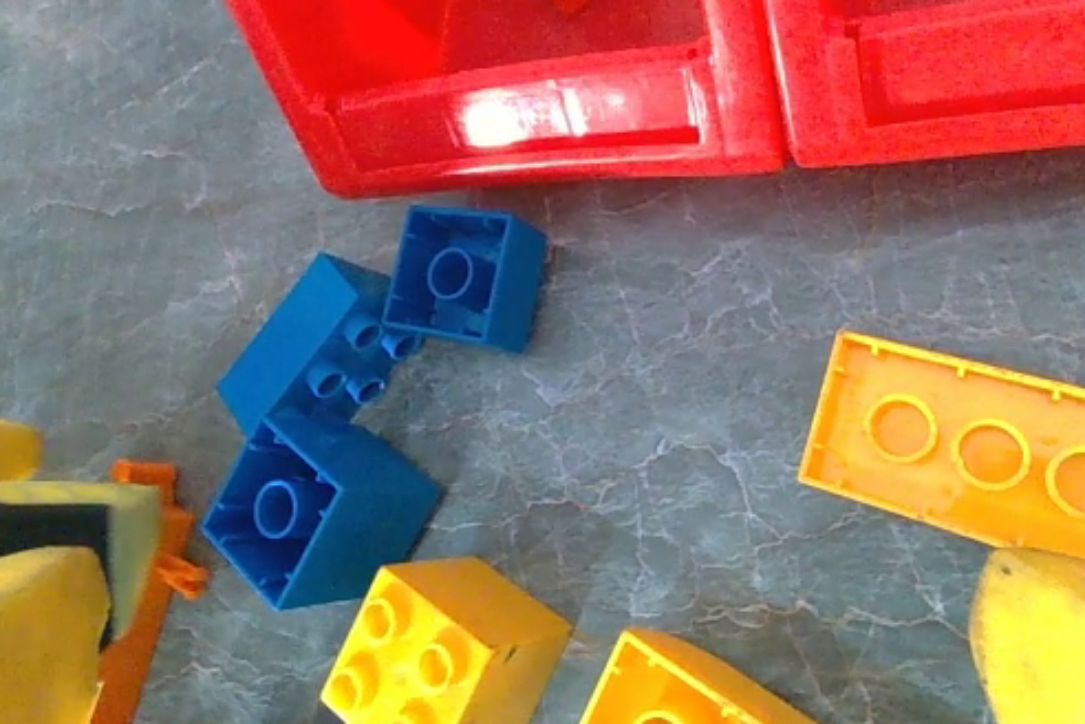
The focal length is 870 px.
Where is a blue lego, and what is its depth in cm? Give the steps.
Location: (468, 274)
Edges: (398, 261), (539, 287)
Size in the image = √((539 − 398)² + (287 − 261)²) = 143 px
Real size ≈ 3.7 cm
Distance from the camera = focal length × real size ÷ size in the image = 870 × 3.7 ÷ 143 = 22.5 cm
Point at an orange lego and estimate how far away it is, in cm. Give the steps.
Location: (997, 455)
Edges: (989, 541), (1029, 376)
Size in the image = √((1029 − 989)² + (541 − 376)²) = 170 px
Real size ≈ 3.1 cm
Distance from the camera = focal length × real size ÷ size in the image = 870 × 3.1 ÷ 170 = 15.9 cm
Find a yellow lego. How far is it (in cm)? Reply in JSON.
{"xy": [448, 658], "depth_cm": 16.7}
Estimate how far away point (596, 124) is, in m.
0.19
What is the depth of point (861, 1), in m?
0.18
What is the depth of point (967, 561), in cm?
16.6
